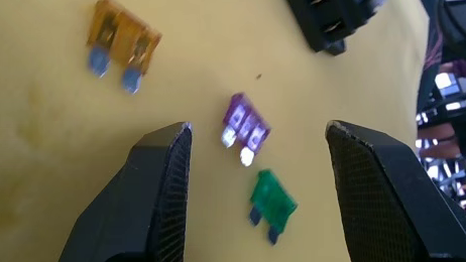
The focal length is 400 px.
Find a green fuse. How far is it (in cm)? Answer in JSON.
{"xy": [272, 204], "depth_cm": 13.4}
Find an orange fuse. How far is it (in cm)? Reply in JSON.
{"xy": [121, 42], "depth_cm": 10.2}
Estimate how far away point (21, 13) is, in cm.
8.9
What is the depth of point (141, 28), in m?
0.105
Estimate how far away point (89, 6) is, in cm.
10.3
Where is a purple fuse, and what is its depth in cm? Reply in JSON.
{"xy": [246, 126], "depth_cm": 13.4}
